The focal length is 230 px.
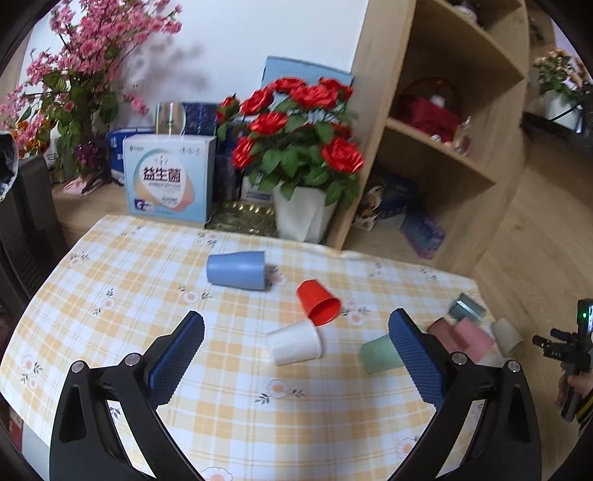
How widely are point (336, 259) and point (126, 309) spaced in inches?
18.48

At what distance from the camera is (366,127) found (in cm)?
43.5

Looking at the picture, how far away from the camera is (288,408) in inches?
10.04

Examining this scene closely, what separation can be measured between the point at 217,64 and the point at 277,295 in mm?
778

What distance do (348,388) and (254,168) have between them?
1.448 feet

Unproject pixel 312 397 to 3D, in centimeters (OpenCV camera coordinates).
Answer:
(2.6, 21.8, 27.4)

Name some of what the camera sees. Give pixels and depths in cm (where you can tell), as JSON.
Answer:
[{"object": "red cup", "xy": [318, 302]}, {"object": "wooden shelf", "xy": [485, 133]}, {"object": "white cup", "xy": [297, 343], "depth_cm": 29.3}, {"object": "probiotic box", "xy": [169, 178], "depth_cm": 52.9}, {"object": "green cup", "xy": [380, 355], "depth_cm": 29.9}, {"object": "checked tablecloth", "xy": [130, 281], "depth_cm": 35.6}]

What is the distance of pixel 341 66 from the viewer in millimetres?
590

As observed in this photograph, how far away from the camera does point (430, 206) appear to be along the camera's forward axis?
772 mm

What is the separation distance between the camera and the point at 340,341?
0.368 m

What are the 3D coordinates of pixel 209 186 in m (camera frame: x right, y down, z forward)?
(-0.235, -0.164, 0.585)

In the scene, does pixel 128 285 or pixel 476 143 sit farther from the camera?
pixel 476 143

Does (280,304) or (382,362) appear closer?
(382,362)

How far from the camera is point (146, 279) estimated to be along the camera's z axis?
373 millimetres

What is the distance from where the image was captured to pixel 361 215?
2.454ft

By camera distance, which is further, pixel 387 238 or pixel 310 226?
pixel 387 238

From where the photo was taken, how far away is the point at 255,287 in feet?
1.317

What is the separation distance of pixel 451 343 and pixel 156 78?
3.870 feet
